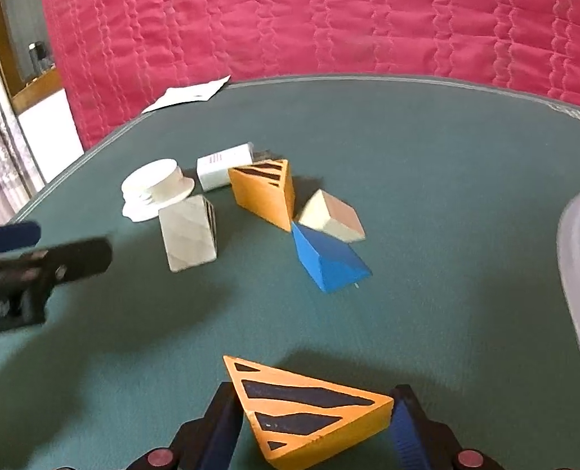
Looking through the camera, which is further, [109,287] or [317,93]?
[317,93]

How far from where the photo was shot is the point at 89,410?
0.133 m

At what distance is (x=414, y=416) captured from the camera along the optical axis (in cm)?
8.2

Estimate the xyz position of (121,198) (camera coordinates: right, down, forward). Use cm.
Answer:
(-15.9, -4.0, 30.3)

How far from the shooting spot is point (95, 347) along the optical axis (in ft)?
0.538

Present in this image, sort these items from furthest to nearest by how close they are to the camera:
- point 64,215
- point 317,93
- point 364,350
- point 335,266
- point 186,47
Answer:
point 186,47 > point 317,93 > point 64,215 > point 335,266 > point 364,350

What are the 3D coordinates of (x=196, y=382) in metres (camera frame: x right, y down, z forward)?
(-0.042, 0.063, 0.138)

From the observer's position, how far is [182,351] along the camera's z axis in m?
0.153

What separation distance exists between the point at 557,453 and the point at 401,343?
0.083 meters

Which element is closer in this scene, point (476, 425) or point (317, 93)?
point (476, 425)

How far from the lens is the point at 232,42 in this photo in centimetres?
57.9

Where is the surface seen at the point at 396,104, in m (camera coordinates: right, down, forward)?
(0.119, -0.157, 0.373)

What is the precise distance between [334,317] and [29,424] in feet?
0.582

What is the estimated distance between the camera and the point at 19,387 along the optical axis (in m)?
0.150

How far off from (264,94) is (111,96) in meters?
0.503

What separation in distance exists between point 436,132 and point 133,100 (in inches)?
27.49

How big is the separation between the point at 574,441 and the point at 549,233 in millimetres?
133

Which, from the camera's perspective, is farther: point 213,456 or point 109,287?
point 109,287

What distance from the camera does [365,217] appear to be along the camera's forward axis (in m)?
0.210

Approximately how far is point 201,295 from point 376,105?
30.3 centimetres

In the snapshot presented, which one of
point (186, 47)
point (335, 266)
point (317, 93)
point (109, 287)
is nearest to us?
point (335, 266)

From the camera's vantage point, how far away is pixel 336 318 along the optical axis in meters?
0.153

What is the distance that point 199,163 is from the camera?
10.49 inches
